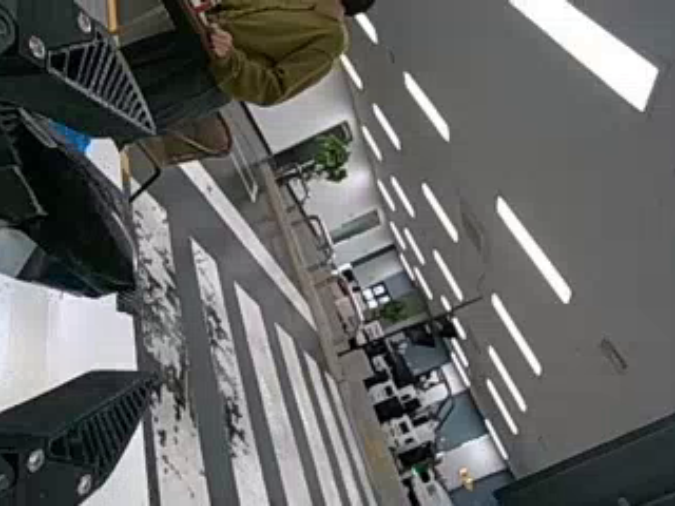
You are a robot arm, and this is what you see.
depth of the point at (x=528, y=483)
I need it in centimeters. 142.4cm
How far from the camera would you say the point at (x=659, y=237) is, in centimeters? 274.2cm
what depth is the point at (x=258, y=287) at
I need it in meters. 4.669m
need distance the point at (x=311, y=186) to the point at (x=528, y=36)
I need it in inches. 218.9in
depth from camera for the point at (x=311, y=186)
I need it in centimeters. 842.5cm
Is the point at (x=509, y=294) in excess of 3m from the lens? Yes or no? Yes
